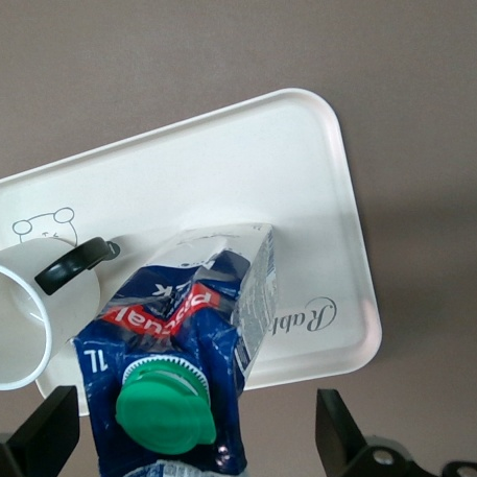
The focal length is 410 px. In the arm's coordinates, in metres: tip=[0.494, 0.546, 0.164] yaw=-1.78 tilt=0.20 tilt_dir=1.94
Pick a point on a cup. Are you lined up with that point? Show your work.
Cup: at (1, 312)
Where the gripper would land: (201, 399)
Gap right in the picture: about -0.202 m
Gap up in the picture: about -0.027 m, ignoring height (the point only appears above the landing spot because of the viewpoint)
Picture right, in the arm's axes = (cos(yaw), sin(yaw)) = (cos(-1.78), sin(-1.78)) = (-0.208, -0.978)
Picture up, in the arm's axes = (-sin(yaw), cos(yaw)) = (0.978, -0.208)
Move = gap right * picture right + gap up * picture up = -0.202 * (-0.208, -0.978) + (-0.027) * (0.978, -0.208) = (0.016, 0.203) m
Goal = tip + move = (0.494, 0.546) + (0.016, 0.203) = (0.510, 0.749) m
Length of the move = sqrt(0.016^2 + 0.203^2) = 0.204 m
Lined up (within 0.02 m)? 0.204 >= 0.02, so no
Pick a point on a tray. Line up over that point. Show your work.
Tray: at (261, 159)
Where the gripper would land: (201, 399)
Gap right in the picture: about 0.012 m
Gap up in the picture: about 0.094 m
Picture right, in the arm's axes = (cos(yaw), sin(yaw)) = (cos(-1.78), sin(-1.78)) = (-0.208, -0.978)
Picture up, in the arm's axes = (-sin(yaw), cos(yaw)) = (0.978, -0.208)
Move = gap right * picture right + gap up * picture up = 0.012 * (-0.208, -0.978) + 0.094 * (0.978, -0.208) = (0.089, -0.031) m
Goal = tip + move = (0.494, 0.546) + (0.089, -0.031) = (0.583, 0.515) m
Length of the move = sqrt(0.089^2 + (-0.031)^2) = 0.094 m
Already lined up (within 0.02 m)? 0.094 >= 0.02, so no
